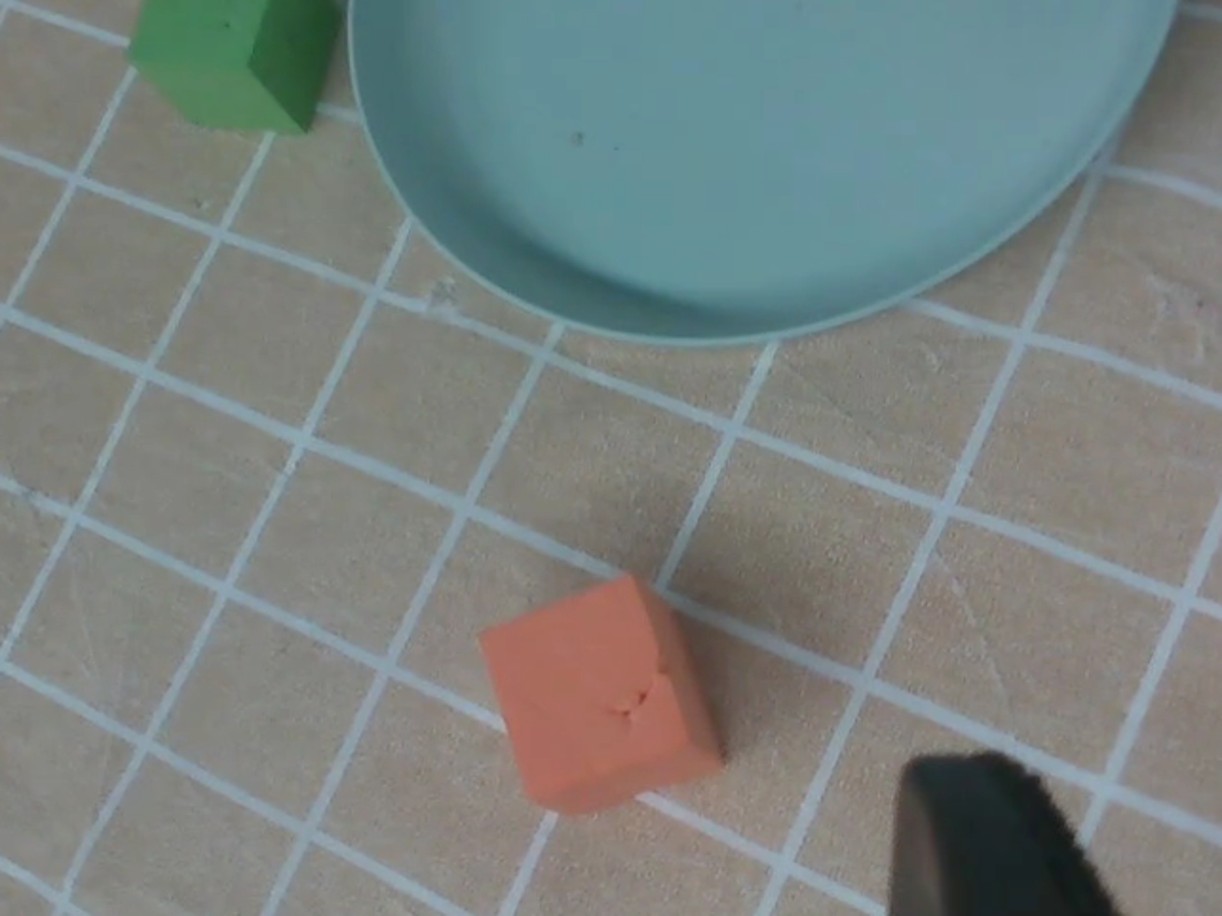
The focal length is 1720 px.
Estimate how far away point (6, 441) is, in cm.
43.8
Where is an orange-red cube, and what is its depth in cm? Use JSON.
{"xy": [603, 707], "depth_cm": 33.1}
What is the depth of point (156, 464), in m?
0.420
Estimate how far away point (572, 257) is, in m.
0.397
